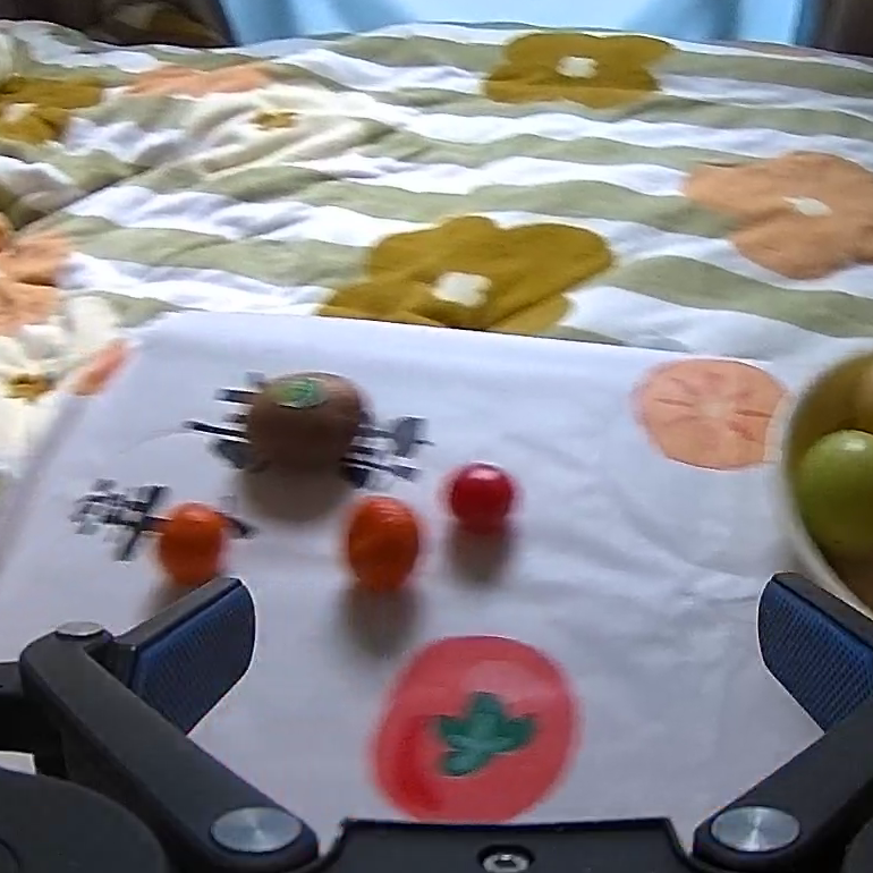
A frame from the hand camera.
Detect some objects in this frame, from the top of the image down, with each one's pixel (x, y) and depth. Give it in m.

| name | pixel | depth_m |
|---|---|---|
| orange fruit | [713, 414] | 0.429 |
| red cherry tomato | [482, 497] | 0.369 |
| orange cherry tomato | [192, 537] | 0.346 |
| orange fruit | [383, 540] | 0.343 |
| red cherry tomato | [473, 729] | 0.308 |

